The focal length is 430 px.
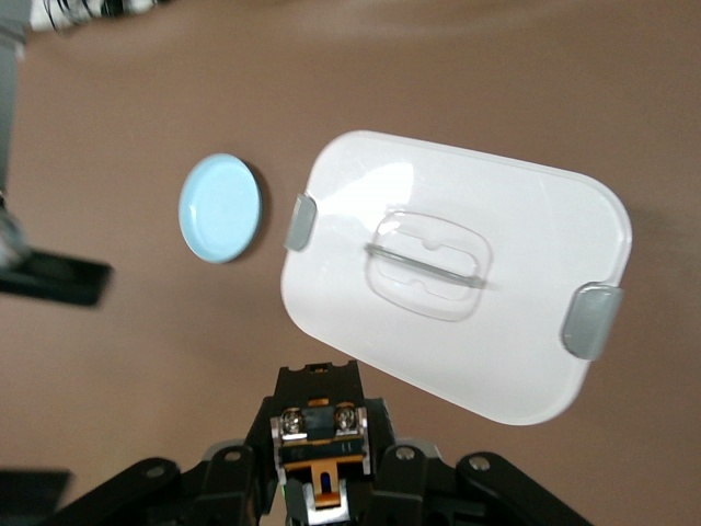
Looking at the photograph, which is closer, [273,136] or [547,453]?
[547,453]

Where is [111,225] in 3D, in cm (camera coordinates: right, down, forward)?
(-50.4, -8.3, 87.9)

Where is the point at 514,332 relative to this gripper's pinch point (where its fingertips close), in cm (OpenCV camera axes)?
(15.7, 0.2, 21.8)

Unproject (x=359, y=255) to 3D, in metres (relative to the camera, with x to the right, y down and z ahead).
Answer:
(0.007, -0.009, 0.453)

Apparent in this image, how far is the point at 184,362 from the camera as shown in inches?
30.44

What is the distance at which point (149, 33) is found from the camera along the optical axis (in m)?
0.84

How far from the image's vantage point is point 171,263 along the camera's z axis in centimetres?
79.5

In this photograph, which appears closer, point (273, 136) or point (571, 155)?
point (571, 155)

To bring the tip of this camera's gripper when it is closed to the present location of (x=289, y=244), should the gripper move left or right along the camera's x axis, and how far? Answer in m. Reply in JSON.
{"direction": "left", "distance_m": 0.062}

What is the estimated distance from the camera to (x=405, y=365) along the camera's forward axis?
429 millimetres

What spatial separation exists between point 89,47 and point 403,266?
0.94 metres

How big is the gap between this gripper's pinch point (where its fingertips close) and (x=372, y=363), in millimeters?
288

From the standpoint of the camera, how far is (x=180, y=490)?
10.9 cm

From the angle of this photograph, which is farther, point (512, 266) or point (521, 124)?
point (521, 124)

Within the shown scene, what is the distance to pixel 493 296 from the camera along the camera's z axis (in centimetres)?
39.1

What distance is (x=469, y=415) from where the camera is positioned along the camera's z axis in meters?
0.55

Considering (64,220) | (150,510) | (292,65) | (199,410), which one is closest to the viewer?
(150,510)

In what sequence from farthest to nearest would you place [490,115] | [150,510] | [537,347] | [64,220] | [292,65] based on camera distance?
[64,220], [292,65], [490,115], [537,347], [150,510]

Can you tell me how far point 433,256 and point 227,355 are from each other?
18.03 inches

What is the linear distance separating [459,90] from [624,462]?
0.49 metres

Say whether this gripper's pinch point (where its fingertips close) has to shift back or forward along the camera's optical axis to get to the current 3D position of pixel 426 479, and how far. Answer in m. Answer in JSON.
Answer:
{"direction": "back", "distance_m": 0.055}

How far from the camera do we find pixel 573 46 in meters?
0.51

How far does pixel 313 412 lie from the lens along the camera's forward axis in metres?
0.12

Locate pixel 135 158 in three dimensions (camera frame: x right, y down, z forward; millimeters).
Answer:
(-439, -215, 850)

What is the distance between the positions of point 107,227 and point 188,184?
0.27 metres

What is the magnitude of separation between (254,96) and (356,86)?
0.630 feet
